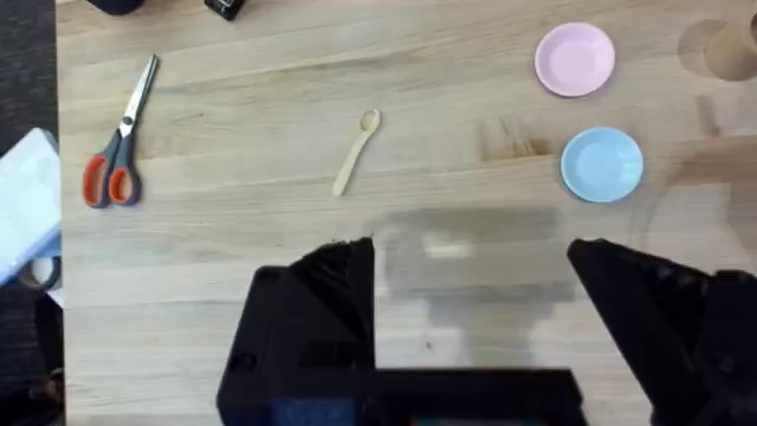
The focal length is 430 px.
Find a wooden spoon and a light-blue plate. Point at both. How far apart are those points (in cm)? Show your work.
Wooden spoon: pixel (355, 150), depth ≈ 50.3 cm
Light-blue plate: pixel (601, 163), depth ≈ 45.2 cm
Gap in the image plane ≈ 26.2 cm
Depth gap = 50.3 − 45.2 = 5.1 cm
Straight-line distance = √(gap in the image plane² + depth gap²) = √(26.2² + 5.1²) = 26.7 cm
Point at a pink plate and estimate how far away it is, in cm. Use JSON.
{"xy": [575, 59], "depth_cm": 46.2}
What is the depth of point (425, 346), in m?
0.479
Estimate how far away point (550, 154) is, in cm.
46.6
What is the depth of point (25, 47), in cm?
166.9
